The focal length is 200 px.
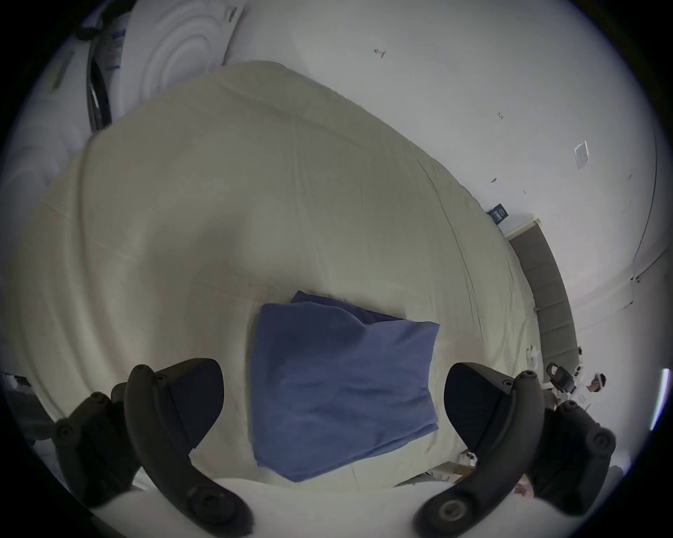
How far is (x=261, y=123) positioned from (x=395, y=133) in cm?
60.1

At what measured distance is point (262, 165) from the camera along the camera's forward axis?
0.804ft

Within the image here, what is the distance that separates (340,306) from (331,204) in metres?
0.151

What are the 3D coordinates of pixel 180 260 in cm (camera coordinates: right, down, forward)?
(-15.2, -0.9, 15.4)

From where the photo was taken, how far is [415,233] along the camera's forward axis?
0.368 metres

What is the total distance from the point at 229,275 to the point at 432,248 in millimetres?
369

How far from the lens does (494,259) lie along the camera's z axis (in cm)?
66.9

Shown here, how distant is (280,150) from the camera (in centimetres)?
27.3

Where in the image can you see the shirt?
(342, 386)

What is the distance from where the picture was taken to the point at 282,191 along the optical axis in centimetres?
24.5

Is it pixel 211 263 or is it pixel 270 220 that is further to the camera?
pixel 270 220

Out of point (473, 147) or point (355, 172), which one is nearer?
point (355, 172)

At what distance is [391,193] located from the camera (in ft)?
1.251

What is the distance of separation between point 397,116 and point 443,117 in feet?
0.773

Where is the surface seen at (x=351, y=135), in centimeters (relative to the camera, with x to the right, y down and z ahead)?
(3.5, -33.3, 41.9)

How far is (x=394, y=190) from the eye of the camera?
1.305ft

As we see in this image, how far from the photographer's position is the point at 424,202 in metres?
0.455

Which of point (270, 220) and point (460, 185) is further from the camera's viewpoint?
point (460, 185)
